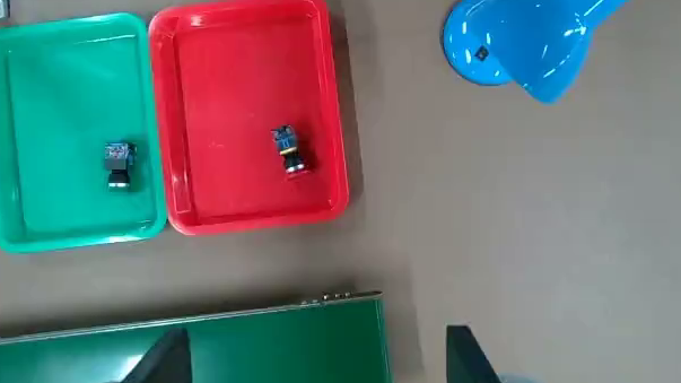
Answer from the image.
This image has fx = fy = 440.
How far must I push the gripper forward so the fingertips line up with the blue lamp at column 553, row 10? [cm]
20.3 cm
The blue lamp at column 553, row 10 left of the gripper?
no
